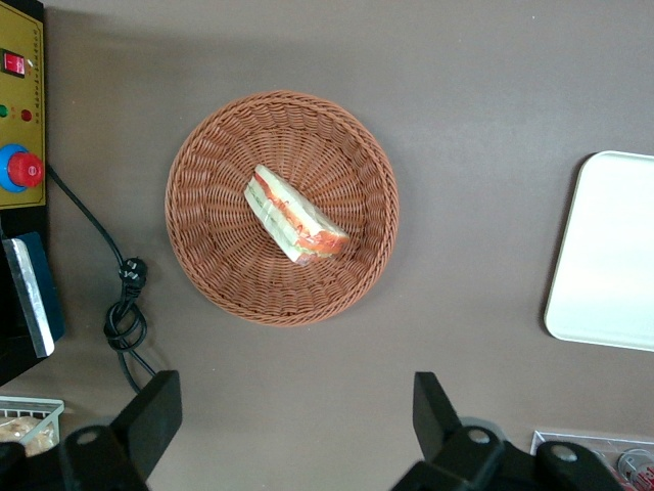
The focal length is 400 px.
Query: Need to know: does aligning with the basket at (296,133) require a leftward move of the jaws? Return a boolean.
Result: True
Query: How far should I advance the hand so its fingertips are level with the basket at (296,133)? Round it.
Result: Roughly 38 centimetres
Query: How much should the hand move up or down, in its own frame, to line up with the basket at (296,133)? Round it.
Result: Up: 14 centimetres
